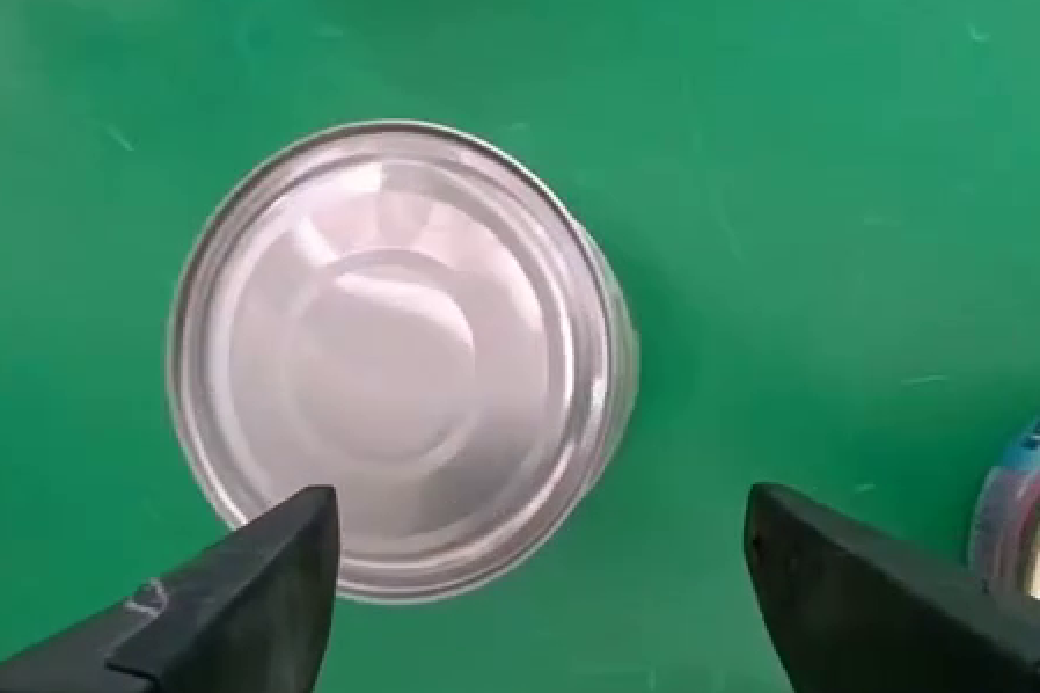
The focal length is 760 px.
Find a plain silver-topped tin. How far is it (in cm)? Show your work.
Location: (397, 353)
Endpoints: (202, 235), (596, 483)
Size in pixels = √((596 − 202)² + (483 − 235)²) = 466 px
Real size ≈ 8.4 cm
Depth = focal length × real size ÷ size in pixels = 760 × 8.4 ÷ 466 = 13.7 cm
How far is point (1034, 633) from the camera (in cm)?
6.5
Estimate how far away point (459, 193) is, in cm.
12.4
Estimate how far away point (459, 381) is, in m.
0.124
